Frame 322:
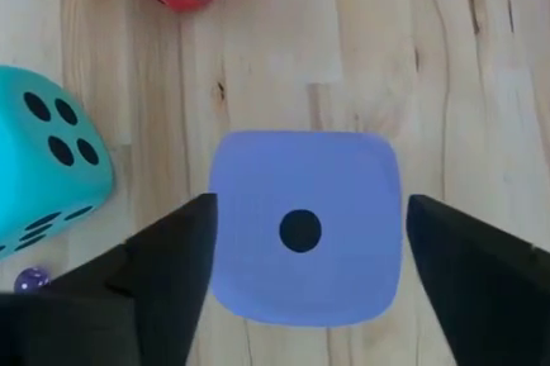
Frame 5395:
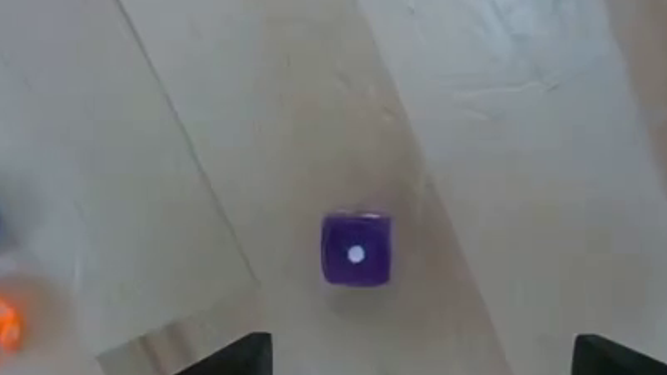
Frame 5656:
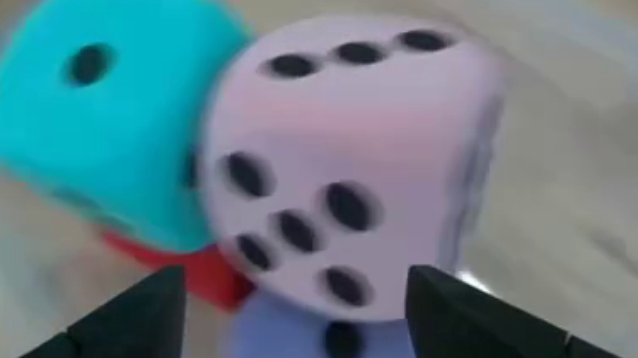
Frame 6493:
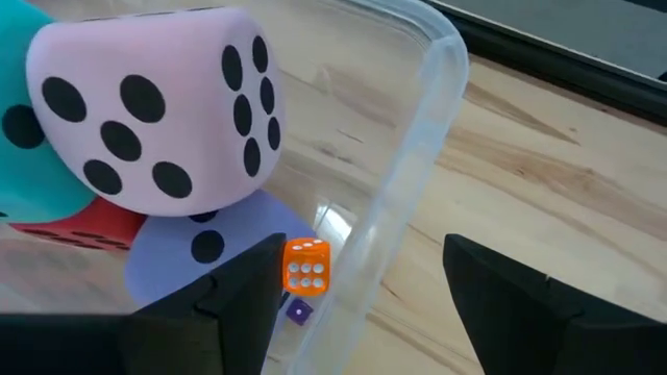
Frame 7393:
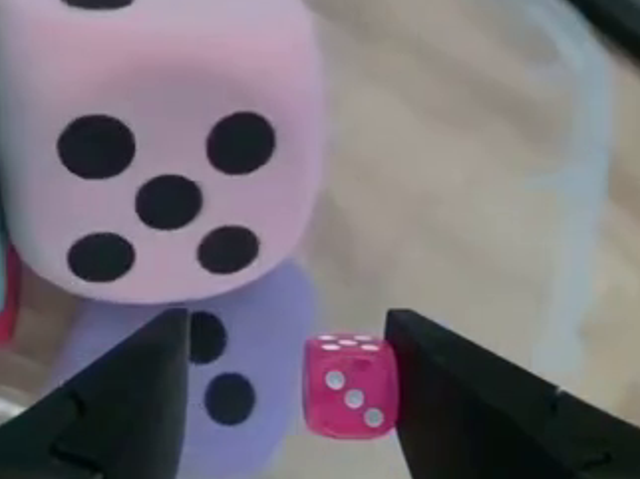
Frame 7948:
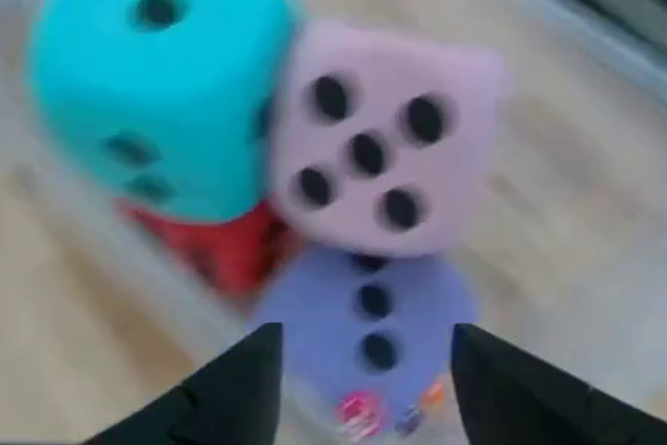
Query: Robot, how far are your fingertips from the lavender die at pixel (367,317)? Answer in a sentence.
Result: Right now, the lavender die at pixel (367,317) is 10.7 cm from the gripper tips.
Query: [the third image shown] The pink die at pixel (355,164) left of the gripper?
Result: No.
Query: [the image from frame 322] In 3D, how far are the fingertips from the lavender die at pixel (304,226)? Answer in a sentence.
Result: The lavender die at pixel (304,226) sits 5.5 cm from the gripper's fingertips.
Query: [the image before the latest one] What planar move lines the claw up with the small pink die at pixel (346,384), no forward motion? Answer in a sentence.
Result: To point right at the small pink die at pixel (346,384), I need to shift 0.8 cm right and 0.2 cm down.
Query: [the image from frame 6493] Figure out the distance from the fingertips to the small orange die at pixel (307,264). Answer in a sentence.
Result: The separation between the fingertips and the small orange die at pixel (307,264) measures 2.2 cm.
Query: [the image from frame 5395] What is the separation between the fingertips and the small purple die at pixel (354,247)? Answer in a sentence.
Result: The straight-line distance between the gripper tips and the small purple die at pixel (354,247) is 2.6 cm.
